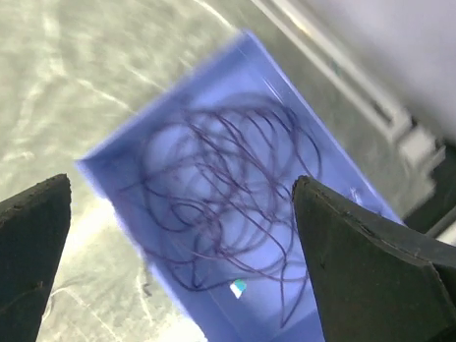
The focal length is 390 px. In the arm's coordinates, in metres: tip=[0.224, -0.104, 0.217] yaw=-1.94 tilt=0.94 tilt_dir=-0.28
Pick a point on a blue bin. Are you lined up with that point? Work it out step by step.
Blue bin: pixel (248, 341)
Going straight down, the gripper lands at: (221, 169)
Offset right in the image ≈ 0.023 m
Offset up in the image ≈ -0.154 m
Image right, in the arm's axes = (cos(yaw), sin(yaw)) = (cos(-1.94), sin(-1.94)) = (-0.361, -0.933)
Image up, in the arm's axes = (-sin(yaw), cos(yaw)) = (0.933, -0.361)
Move = offset right · image right + offset up · image up = 0.023 · (-0.361, -0.933) + (-0.154) · (0.933, -0.361) = (-0.152, 0.034) m
New position = tip + move = (0.224, -0.104) + (-0.152, 0.034) = (0.072, -0.070) m
Distance to move = √((-0.152)² + 0.034²) = 0.156 m
Lined up (within 0.02 m)? 0.156 ≥ 0.02, so no
